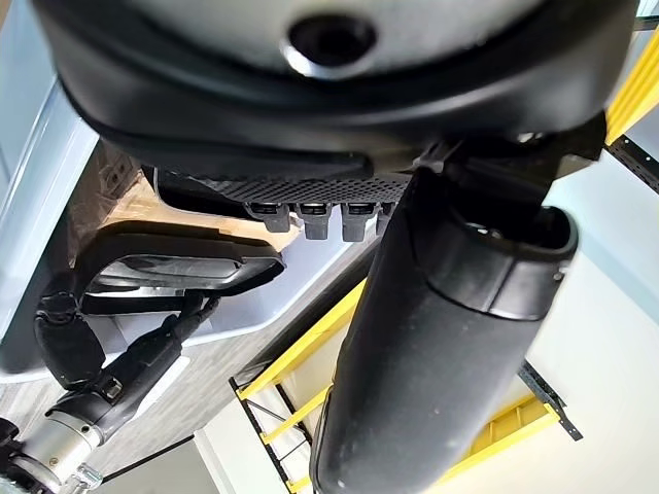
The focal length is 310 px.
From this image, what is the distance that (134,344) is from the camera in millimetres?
338

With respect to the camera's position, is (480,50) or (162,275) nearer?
(480,50)

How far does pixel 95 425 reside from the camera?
0.904 feet

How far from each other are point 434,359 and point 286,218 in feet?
0.360

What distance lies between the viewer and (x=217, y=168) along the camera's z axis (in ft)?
0.201

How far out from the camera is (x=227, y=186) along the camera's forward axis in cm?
10.6

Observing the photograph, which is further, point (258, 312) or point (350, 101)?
point (258, 312)

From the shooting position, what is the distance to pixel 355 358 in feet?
0.274

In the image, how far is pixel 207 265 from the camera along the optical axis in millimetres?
408

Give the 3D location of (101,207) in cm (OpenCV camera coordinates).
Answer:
(-25.9, -5.7, 33.5)

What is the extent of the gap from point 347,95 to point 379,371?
0.060 metres

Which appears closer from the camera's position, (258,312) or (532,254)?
(532,254)

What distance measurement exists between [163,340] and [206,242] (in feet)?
0.418

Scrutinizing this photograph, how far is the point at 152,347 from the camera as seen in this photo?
0.338 meters

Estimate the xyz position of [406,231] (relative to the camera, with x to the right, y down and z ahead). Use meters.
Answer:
(0.013, -0.006, 0.067)

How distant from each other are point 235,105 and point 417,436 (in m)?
0.086

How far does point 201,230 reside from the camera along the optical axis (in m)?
0.406

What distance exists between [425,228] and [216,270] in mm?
411

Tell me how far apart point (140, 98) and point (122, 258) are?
0.347 m

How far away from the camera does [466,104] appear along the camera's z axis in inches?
1.88

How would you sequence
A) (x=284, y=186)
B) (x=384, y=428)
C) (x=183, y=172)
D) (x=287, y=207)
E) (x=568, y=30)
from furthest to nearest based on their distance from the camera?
1. (x=287, y=207)
2. (x=284, y=186)
3. (x=384, y=428)
4. (x=183, y=172)
5. (x=568, y=30)

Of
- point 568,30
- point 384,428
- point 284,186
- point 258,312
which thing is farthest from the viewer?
point 258,312

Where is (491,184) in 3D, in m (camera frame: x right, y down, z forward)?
(0.028, -0.014, 0.059)
